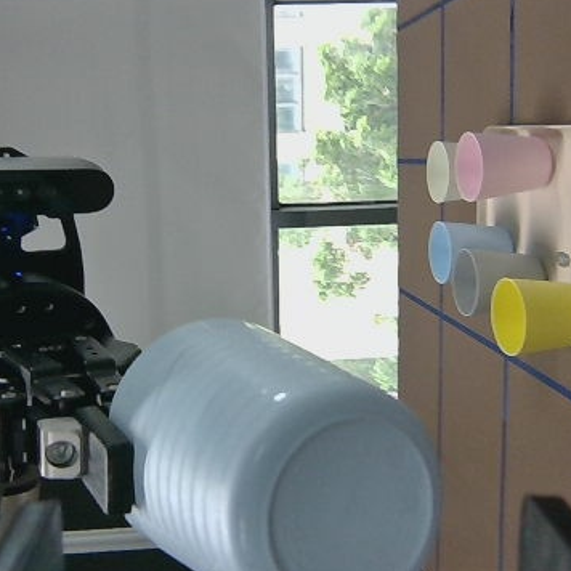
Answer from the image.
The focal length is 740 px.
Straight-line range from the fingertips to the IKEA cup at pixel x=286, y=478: 3 cm.
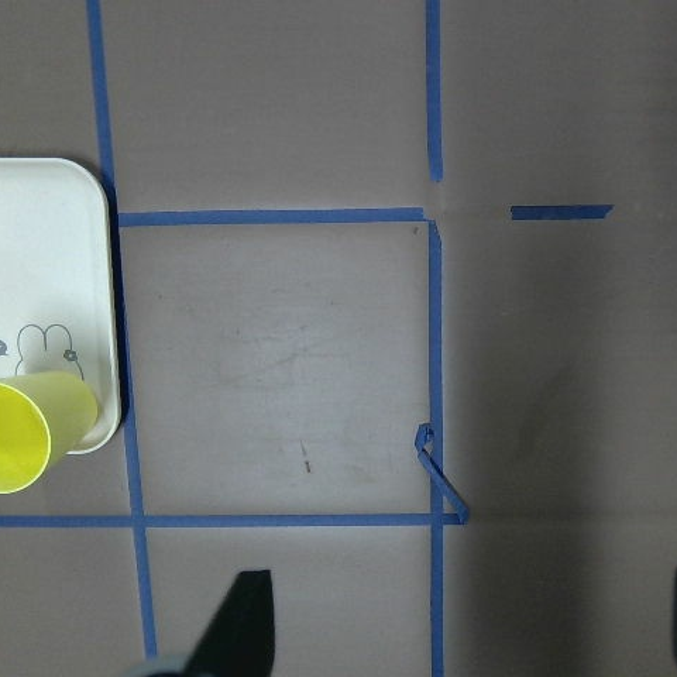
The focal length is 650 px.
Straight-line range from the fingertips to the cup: 44 cm.
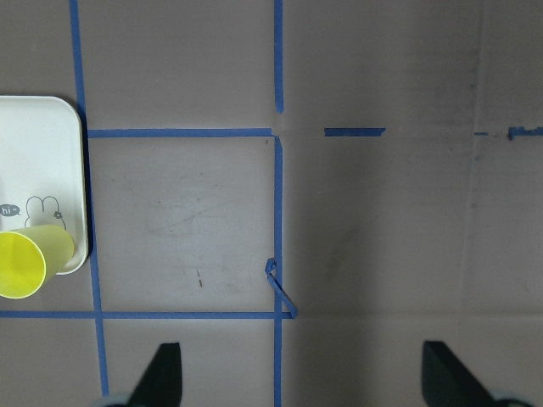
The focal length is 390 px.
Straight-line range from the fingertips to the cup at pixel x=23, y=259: 45 cm.
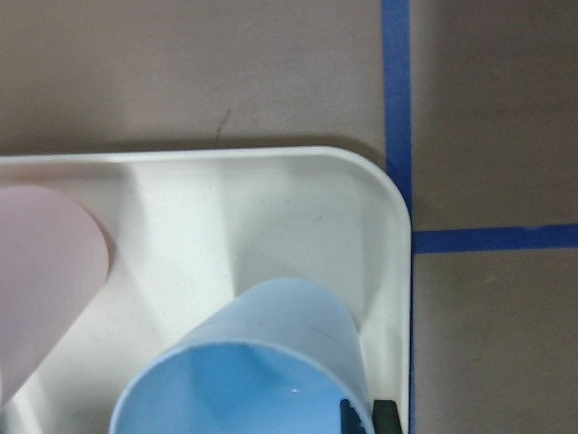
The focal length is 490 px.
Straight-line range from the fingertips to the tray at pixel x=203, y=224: 11 cm.
